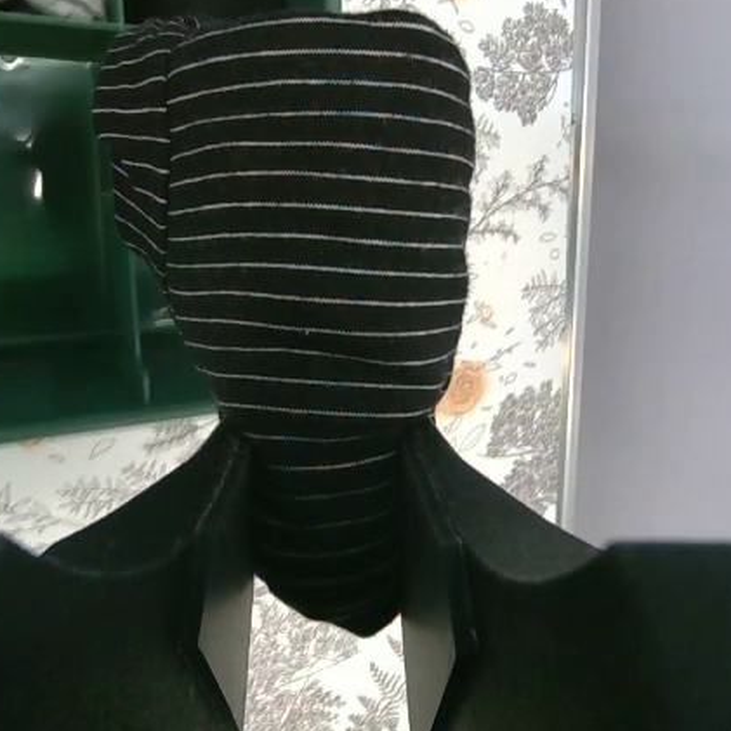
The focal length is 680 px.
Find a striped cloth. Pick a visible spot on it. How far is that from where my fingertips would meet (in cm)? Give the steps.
Where the fingertips would meet: at (331, 417), depth ≈ 14.9 cm
Striped cloth: at (292, 151), depth ≈ 10.9 cm
Ahead = object depth − fingertip depth = 10.9 − 14.9 = -4.0 cm
Right of the fingertips ≈ -0.6 cm
Down from the fingertips ≈ -4.7 cm
Total distance = √(ahead² + right² + down²) = √((-4.0)² + (-0.6)² + (-4.7)²) = 6.2 cm
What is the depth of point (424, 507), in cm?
8.8
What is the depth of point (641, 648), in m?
0.031
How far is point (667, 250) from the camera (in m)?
0.375
